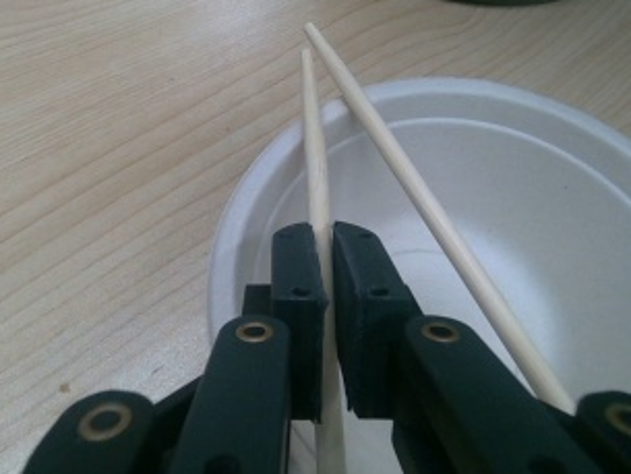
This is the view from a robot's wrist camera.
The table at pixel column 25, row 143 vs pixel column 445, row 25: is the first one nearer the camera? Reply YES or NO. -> YES.
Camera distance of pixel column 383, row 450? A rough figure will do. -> 14 cm.
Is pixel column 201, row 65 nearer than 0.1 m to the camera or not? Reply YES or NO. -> NO.
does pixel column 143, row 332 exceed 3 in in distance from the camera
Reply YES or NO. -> YES.
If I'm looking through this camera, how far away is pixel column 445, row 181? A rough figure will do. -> 16 cm.
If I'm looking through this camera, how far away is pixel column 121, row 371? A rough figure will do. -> 14 cm.
